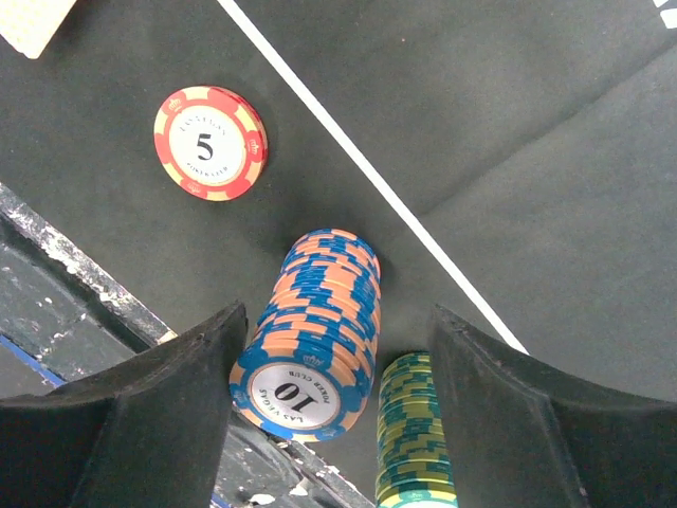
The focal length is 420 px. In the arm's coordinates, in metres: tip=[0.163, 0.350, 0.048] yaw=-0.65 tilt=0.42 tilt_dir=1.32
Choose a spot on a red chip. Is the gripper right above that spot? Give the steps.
Red chip: at (209, 143)
Where the gripper would land: (334, 313)
Offset right in the image ≈ -0.047 m
Offset up in the image ≈ 0.055 m
Image right, in the arm's axes = (cos(yaw), sin(yaw)) = (cos(-0.65), sin(-0.65)) = (0.796, -0.605)
Image up, in the arm's axes = (-sin(yaw), cos(yaw)) = (0.605, 0.796)
Move = offset right × image right + offset up × image up = -0.047 × (0.796, -0.605) + 0.055 × (0.605, 0.796) = (-0.004, 0.072) m
New position = tip + move = (0.163, 0.350) + (-0.004, 0.072) = (0.159, 0.422) m
Length of the move = √((-0.004)² + 0.072²) = 0.072 m
Lined up (within 0.02 m)? 0.072 ≥ 0.02, so no
